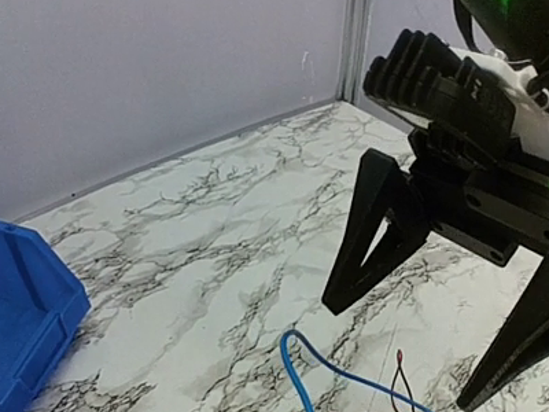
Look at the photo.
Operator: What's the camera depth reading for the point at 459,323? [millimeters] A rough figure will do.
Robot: about 440 millimeters
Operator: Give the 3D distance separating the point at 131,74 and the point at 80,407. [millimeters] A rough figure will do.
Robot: about 428 millimeters
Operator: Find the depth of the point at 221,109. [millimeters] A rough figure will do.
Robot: about 734 millimeters
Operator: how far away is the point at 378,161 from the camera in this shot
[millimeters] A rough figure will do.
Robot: about 215 millimeters
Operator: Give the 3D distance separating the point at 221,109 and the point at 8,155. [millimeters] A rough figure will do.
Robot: about 338 millimeters
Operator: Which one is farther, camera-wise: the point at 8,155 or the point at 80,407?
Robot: the point at 8,155
